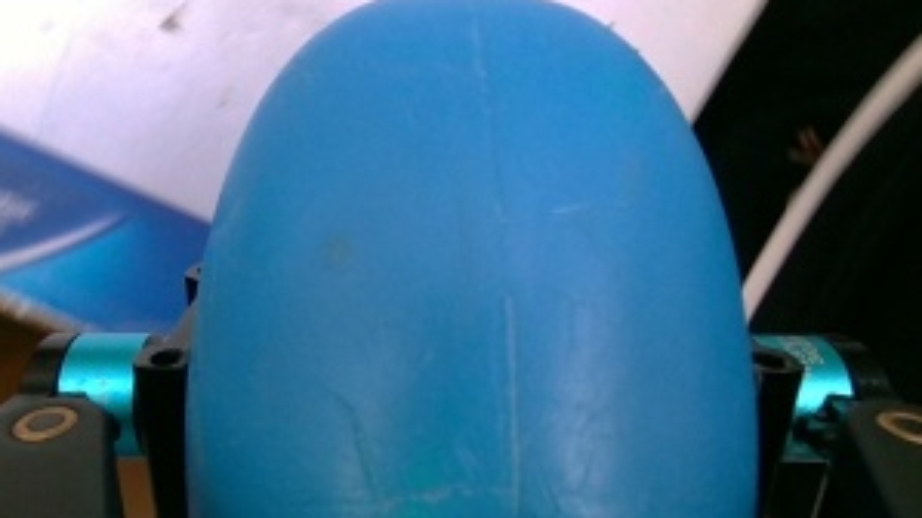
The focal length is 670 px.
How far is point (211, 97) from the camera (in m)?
0.33
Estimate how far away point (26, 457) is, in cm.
6.8
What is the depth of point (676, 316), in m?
0.07
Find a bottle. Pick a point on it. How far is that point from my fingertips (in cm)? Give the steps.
Where the fingertips would meet: at (437, 331), depth: about 11.2 cm
Bottle: at (470, 325), depth: about 6.4 cm
Forward = object depth - fingertip depth = 6.4 - 11.2 = -4.8 cm
Right of the fingertips: about -0.1 cm
Down from the fingertips: about -0.3 cm
Distance = sqrt(forward^2 + right^2 + down^2) = sqrt((-4.8)^2 + (-0.1)^2 + (-0.3)^2) = 4.8 cm
